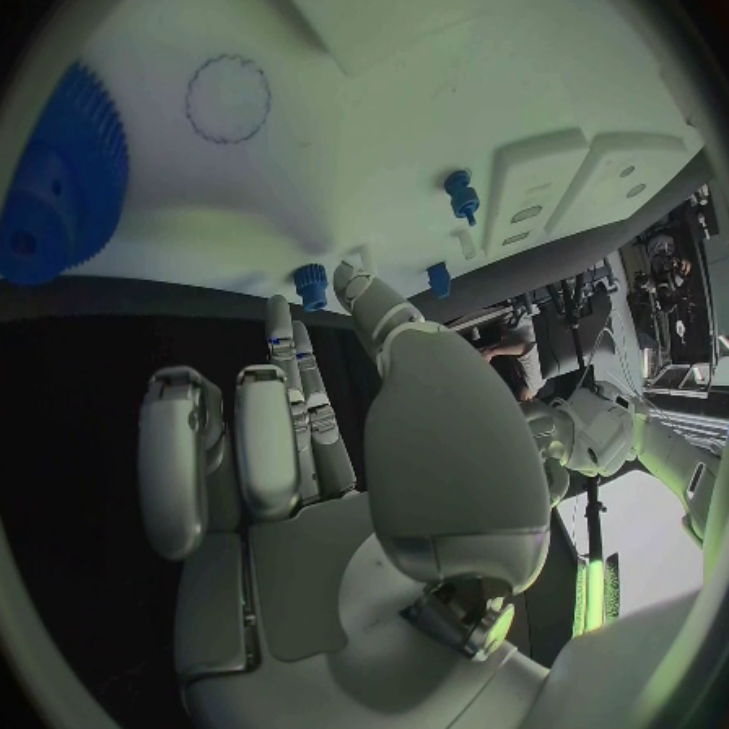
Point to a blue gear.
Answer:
(57, 181)

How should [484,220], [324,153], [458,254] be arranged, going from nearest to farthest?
[324,153]
[484,220]
[458,254]

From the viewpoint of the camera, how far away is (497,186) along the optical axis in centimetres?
9.2

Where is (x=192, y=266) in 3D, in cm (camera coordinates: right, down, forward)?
(-8.7, -4.1, 8.7)

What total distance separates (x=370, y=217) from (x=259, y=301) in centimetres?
11.9

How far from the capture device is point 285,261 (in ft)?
0.394

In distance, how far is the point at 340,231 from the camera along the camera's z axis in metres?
0.112

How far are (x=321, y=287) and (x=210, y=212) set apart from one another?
0.261ft

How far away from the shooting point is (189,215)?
61mm

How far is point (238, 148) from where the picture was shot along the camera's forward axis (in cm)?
4.9

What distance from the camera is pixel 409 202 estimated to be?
0.104 m

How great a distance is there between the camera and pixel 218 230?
0.076 metres

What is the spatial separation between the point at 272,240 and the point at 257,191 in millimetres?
31

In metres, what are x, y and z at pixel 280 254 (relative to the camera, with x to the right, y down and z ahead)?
(-0.047, -0.050, 0.113)

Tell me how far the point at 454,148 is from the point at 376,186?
0.037 metres

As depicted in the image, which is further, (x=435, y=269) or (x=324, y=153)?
(x=435, y=269)

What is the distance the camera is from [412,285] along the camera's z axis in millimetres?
232

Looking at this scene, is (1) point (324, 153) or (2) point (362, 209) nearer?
(1) point (324, 153)
